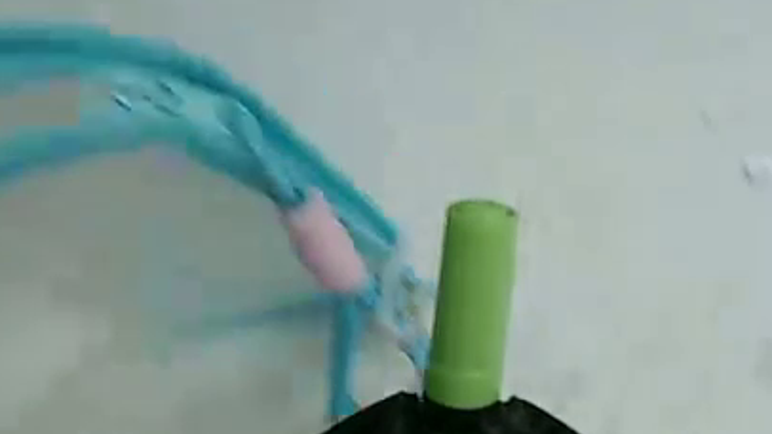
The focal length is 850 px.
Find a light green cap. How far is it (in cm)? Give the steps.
Pixel: (464, 370)
Opposite edges: (459, 409), (485, 203)
Size in the image = sqrt((485 - 459)^2 + (409 - 203)^2) = 208 px
Physical size ≈ 3.1 cm
Depth = focal length * physical size / size in the image = 850 * 3.1 / 208 = 12.7 cm
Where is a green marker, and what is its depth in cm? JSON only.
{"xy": [461, 408], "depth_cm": 13.0}
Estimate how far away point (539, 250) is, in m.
0.38
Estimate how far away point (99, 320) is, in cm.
39.3
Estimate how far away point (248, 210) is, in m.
0.41
